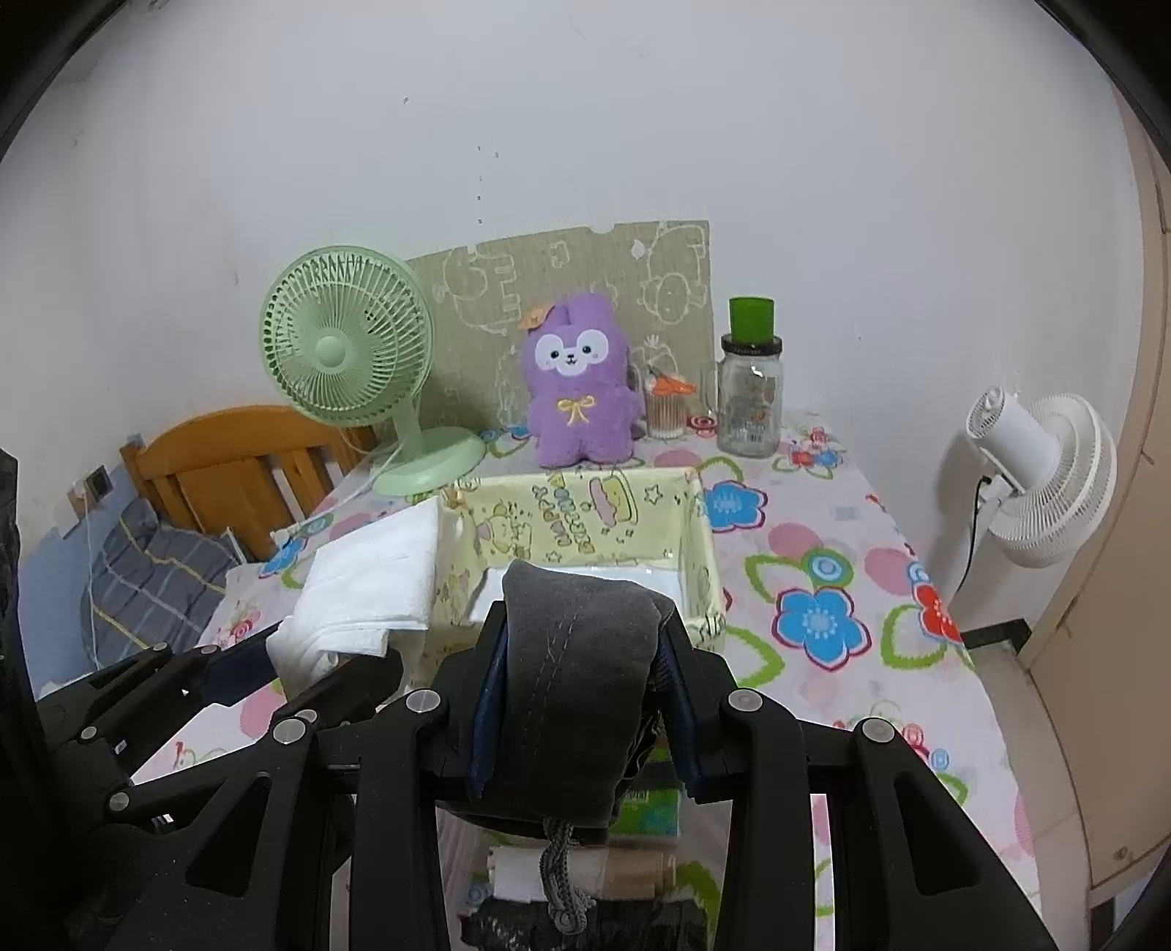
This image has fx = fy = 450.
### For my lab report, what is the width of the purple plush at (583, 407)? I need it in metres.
0.122 metres

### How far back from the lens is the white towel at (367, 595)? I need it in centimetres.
12.3 centimetres

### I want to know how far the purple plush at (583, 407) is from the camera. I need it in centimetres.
51.6 centimetres

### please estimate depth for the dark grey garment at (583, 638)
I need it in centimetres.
9.5 centimetres

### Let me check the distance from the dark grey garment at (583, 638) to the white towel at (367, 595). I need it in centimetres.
7.1 centimetres

